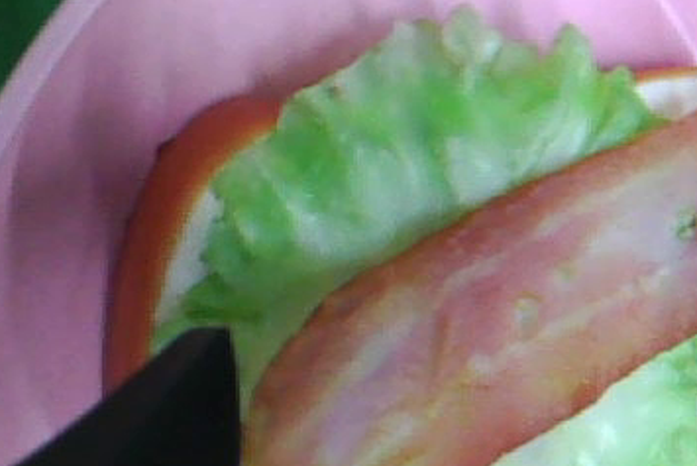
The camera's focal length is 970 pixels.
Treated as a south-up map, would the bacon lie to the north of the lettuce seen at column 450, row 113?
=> yes
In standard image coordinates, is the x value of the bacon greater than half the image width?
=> yes
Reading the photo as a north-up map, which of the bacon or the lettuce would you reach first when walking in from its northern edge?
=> the lettuce
